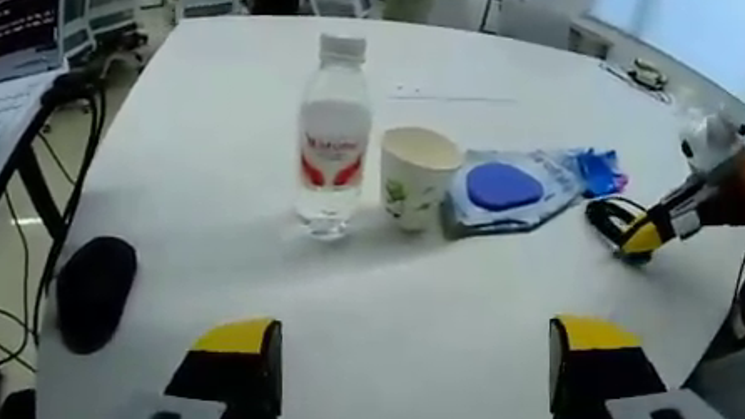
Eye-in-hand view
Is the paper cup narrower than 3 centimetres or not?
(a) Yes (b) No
(b) No
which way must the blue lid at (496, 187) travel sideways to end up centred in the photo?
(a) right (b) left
(b) left
